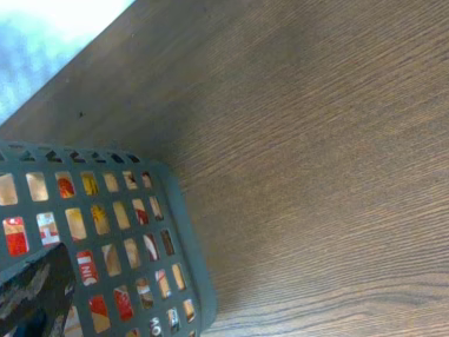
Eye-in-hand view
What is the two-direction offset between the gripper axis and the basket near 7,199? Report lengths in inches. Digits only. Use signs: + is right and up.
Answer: -7.8, -3.7
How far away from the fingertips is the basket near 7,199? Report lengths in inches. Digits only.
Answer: 10.5
